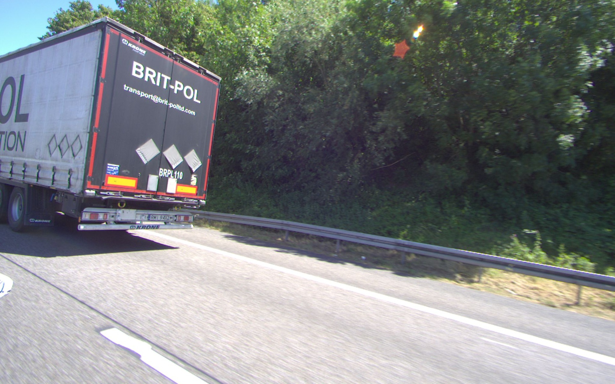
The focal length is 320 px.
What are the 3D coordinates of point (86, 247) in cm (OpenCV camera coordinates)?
(-454, 92, 646)

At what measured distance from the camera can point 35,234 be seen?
6.25m

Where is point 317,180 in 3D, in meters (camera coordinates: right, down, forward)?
(0.42, -0.97, 15.71)

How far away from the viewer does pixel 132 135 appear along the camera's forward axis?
15.5ft

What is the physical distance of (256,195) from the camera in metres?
16.5

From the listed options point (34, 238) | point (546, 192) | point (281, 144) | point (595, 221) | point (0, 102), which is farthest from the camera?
point (281, 144)

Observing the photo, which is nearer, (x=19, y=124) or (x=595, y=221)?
(x=19, y=124)

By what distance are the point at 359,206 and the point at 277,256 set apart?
6638mm

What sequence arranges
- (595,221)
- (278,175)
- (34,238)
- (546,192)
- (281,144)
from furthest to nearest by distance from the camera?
(281,144)
(278,175)
(546,192)
(595,221)
(34,238)

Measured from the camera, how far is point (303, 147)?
1549 centimetres

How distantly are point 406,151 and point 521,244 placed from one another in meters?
7.35

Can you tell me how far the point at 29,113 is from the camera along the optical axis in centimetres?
661

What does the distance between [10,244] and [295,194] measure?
11192mm

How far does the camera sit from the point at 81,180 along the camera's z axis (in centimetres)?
531

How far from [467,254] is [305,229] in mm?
4913

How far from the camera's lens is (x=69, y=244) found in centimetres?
652

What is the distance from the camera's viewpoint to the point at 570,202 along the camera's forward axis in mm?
11697

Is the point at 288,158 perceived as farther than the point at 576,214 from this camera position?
Yes

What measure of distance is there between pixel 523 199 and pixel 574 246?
2.90m

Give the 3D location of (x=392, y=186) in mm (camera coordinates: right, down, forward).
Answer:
(4176, -703, 15844)

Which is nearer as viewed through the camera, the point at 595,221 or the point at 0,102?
the point at 0,102

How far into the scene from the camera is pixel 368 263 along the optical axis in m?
9.12

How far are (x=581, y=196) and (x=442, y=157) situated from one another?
191 inches
